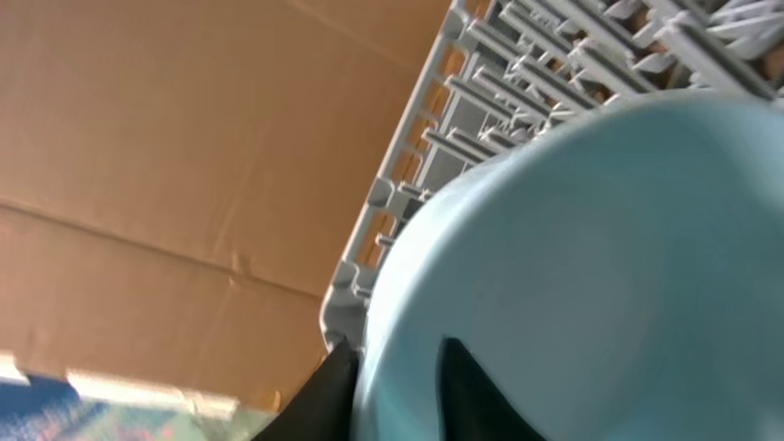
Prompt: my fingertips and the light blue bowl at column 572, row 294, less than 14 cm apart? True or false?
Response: true

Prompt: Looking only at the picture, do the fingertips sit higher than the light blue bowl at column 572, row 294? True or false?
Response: false

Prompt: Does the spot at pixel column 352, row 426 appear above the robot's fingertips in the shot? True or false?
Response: false

